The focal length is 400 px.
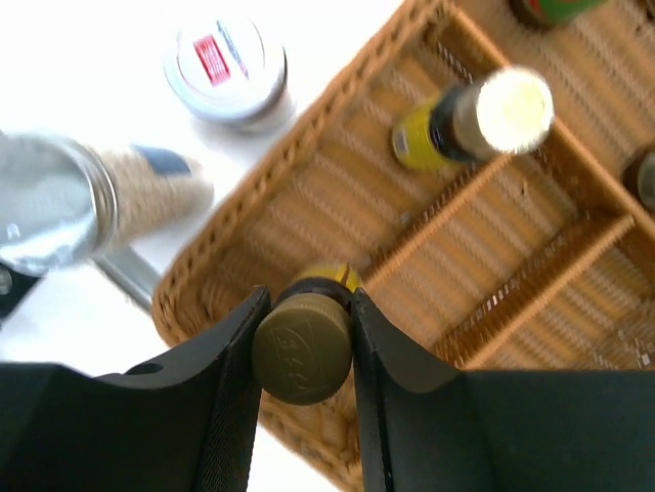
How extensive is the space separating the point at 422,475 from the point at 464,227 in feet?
0.873

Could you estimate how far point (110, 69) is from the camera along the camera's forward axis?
0.290 meters

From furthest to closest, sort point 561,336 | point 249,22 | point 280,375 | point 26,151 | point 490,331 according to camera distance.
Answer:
point 561,336, point 490,331, point 249,22, point 26,151, point 280,375

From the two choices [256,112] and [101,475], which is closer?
[101,475]

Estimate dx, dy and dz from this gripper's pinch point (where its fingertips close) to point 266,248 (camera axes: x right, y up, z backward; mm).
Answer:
(-40, 19, -156)

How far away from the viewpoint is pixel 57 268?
16.8 centimetres

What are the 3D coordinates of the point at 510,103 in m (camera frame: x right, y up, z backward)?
(0.063, 0.052, -0.138)

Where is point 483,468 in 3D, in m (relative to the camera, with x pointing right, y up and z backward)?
(0.013, -0.018, -0.033)

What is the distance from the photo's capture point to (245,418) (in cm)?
10.4

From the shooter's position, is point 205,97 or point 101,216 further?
point 205,97

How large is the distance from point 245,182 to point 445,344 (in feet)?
0.634

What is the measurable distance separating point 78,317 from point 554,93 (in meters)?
0.403

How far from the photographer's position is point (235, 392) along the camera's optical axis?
93mm

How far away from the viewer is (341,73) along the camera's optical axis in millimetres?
229

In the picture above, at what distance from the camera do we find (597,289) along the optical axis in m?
0.305

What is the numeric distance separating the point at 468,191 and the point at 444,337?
12.9cm

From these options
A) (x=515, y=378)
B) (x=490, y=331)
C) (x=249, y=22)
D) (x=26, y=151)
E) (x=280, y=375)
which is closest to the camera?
(x=515, y=378)

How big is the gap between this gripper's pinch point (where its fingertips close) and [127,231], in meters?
0.100

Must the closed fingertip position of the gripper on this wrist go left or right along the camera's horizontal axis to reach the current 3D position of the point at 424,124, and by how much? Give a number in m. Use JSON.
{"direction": "right", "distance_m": 0.053}

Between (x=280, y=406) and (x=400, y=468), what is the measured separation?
0.782 ft

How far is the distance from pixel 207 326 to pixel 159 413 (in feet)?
0.835

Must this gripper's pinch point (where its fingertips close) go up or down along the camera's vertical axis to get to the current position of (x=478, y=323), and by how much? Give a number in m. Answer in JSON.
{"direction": "down", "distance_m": 0.036}

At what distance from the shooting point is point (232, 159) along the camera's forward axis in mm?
300

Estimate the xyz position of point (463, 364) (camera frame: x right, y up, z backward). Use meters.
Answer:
(0.092, -0.076, -0.271)

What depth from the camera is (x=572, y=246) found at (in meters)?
0.269

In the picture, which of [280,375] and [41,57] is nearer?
[280,375]

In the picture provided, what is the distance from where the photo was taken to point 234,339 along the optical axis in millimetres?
95
